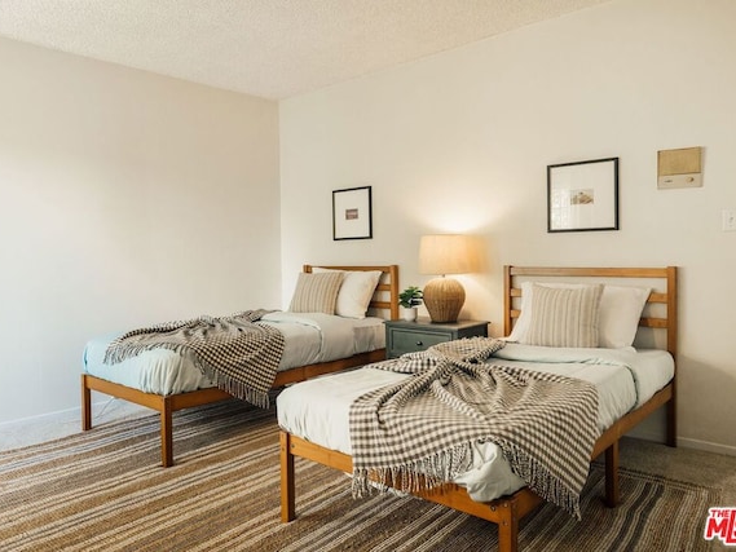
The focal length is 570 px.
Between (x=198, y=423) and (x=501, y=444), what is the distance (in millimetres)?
2569

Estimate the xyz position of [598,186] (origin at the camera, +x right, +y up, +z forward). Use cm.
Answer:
(137, 53, 346)

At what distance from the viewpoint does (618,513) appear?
7.83ft

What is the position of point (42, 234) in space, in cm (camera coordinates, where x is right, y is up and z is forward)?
(-225, 29, 391)

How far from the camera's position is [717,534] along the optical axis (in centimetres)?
224

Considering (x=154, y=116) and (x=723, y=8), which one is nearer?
(x=723, y=8)

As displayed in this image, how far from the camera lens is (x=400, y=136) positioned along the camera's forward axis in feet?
14.8

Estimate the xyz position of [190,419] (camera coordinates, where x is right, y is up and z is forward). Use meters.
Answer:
(-1.20, -0.97, 3.85)

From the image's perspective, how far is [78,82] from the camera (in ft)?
13.5

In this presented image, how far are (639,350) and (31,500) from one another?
3173 millimetres

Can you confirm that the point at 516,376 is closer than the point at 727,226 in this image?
Yes

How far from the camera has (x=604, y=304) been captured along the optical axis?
322 cm

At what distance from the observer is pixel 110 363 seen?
3.38m

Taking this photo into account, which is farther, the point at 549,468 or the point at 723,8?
the point at 723,8

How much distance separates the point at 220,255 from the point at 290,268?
71 centimetres

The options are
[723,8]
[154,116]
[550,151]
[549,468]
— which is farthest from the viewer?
[154,116]

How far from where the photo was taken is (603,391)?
7.79 ft

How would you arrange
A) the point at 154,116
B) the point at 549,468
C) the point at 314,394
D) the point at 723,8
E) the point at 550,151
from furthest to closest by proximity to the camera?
the point at 154,116, the point at 550,151, the point at 723,8, the point at 314,394, the point at 549,468

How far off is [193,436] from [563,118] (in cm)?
301

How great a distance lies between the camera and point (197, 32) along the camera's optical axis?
3749 mm

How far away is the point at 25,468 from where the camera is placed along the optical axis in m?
3.00

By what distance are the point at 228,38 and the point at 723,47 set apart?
2937mm

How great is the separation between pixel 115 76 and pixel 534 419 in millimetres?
3986
